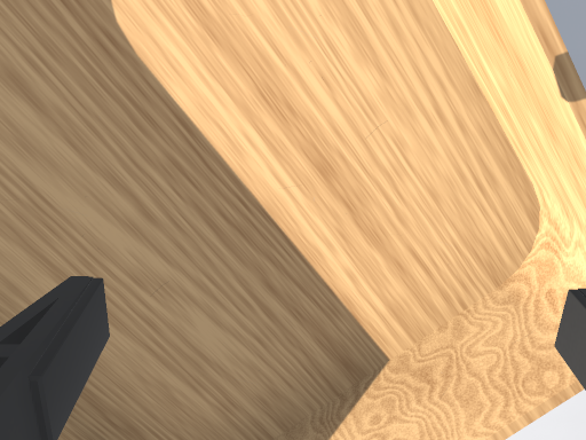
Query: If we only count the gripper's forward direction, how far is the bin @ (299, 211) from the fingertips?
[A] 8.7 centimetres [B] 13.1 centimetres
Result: B
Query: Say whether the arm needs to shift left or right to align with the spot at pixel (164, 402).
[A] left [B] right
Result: A
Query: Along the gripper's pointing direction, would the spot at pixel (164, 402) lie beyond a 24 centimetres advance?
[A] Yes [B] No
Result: B
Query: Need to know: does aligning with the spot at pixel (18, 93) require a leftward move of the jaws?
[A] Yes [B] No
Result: A
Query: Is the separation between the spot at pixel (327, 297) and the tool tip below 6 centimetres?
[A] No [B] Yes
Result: A
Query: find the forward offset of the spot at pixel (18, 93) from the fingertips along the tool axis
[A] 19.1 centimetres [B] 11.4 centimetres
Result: B
